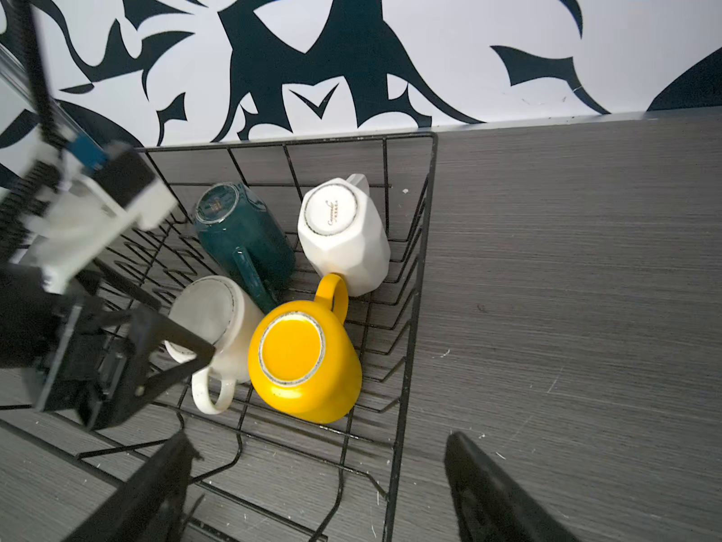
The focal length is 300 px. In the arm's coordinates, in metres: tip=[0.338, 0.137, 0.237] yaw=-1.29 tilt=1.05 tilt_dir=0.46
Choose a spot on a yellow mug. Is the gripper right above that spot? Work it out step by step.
Yellow mug: at (304, 364)
Going straight down, the gripper lands at: (389, 463)
Gap right in the image ~ -0.040 m
Gap up in the image ~ 0.055 m
Image right, in the arm's axes = (cos(yaw), sin(yaw)) = (cos(-1.29), sin(-1.29)) = (0.277, -0.961)
Image up, in the arm's axes = (-sin(yaw), cos(yaw)) = (0.961, 0.277)
Move = gap right * image right + gap up * image up = -0.040 * (0.277, -0.961) + 0.055 * (0.961, 0.277) = (0.042, 0.054) m
New position = tip + move = (0.338, 0.137) + (0.042, 0.054) = (0.380, 0.191) m
Length of the move = sqrt(0.042**2 + 0.054**2) = 0.068 m
Lined up (within 0.02 m)? 0.068 >= 0.02, so no
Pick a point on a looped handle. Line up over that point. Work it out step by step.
Looped handle: at (331, 294)
Going straight down, the gripper lands at: (389, 463)
Gap right in the image ~ -0.024 m
Gap up in the image ~ 0.114 m
Image right, in the arm's axes = (cos(yaw), sin(yaw)) = (cos(-1.29), sin(-1.29)) = (0.277, -0.961)
Image up, in the arm's axes = (-sin(yaw), cos(yaw)) = (0.961, 0.277)
Move = gap right * image right + gap up * image up = -0.024 * (0.277, -0.961) + 0.114 * (0.961, 0.277) = (0.103, 0.055) m
New position = tip + move = (0.338, 0.137) + (0.103, 0.055) = (0.441, 0.192) m
Length of the move = sqrt(0.103**2 + 0.055**2) = 0.117 m
Lined up before the move (within 0.02 m)? 0.117 >= 0.02, so no
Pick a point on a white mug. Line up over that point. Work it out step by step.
White mug: at (214, 309)
Going straight down, the gripper lands at: (389, 463)
Gap right in the image ~ -0.133 m
Gap up in the image ~ 0.113 m
Image right, in the arm's axes = (cos(yaw), sin(yaw)) = (cos(-1.29), sin(-1.29)) = (0.277, -0.961)
Image up, in the arm's axes = (-sin(yaw), cos(yaw)) = (0.961, 0.277)
Move = gap right * image right + gap up * image up = -0.133 * (0.277, -0.961) + 0.113 * (0.961, 0.277) = (0.072, 0.159) m
New position = tip + move = (0.338, 0.137) + (0.072, 0.159) = (0.410, 0.296) m
Length of the move = sqrt(0.072**2 + 0.159**2) = 0.175 m
Lined up before the move (within 0.02 m)? 0.175 >= 0.02, so no
